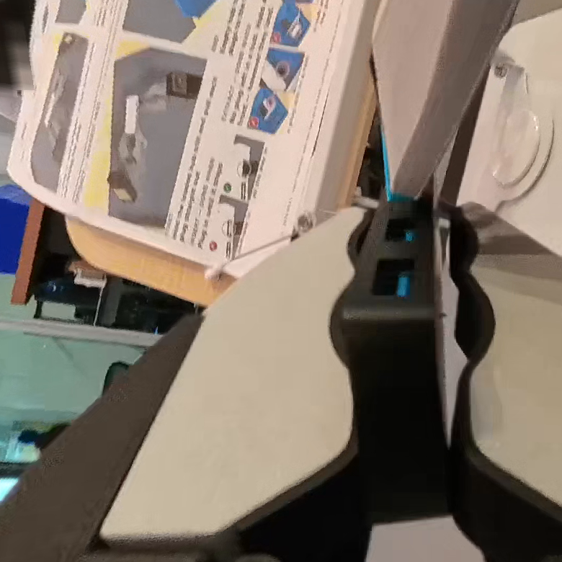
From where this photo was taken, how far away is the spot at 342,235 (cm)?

11.3

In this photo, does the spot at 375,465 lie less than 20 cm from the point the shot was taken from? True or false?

True.

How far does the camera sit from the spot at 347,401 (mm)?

79

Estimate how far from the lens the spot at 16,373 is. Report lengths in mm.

5307

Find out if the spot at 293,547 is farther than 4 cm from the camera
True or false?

True.

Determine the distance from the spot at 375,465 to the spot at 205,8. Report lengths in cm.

40.9

